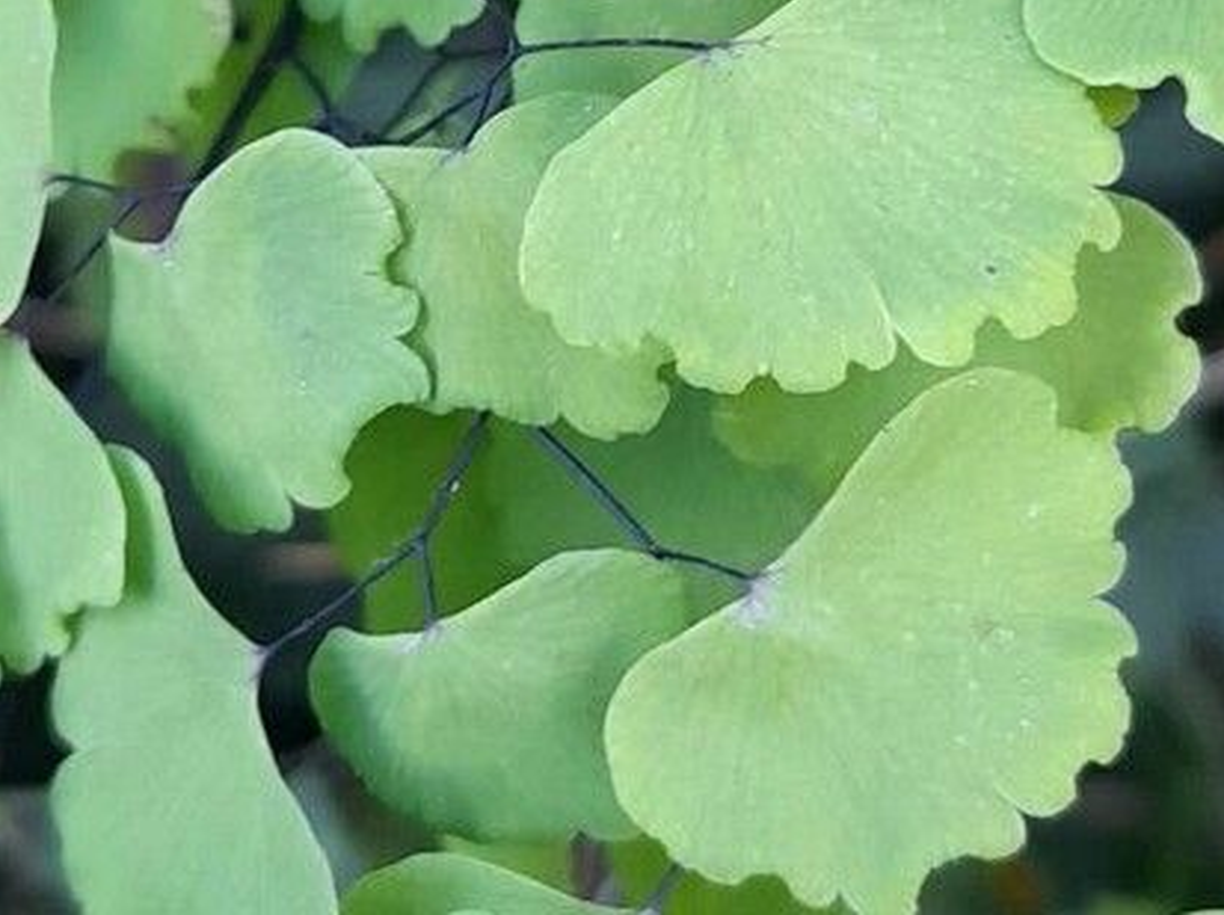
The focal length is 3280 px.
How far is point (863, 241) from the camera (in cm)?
11.0
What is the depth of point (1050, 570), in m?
0.111
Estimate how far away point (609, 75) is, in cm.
12.0
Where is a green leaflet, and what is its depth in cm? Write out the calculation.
Position in the image: (831, 182)
Edges: (529, 294), (1086, 99)
Span in the image = √((1086 − 529)² + (294 − 99)²) = 590 px
True span ≈ 2.0 cm
Distance = focal length × true span / span in the image = 3280 × 2.0 / 590 = 11.1 cm
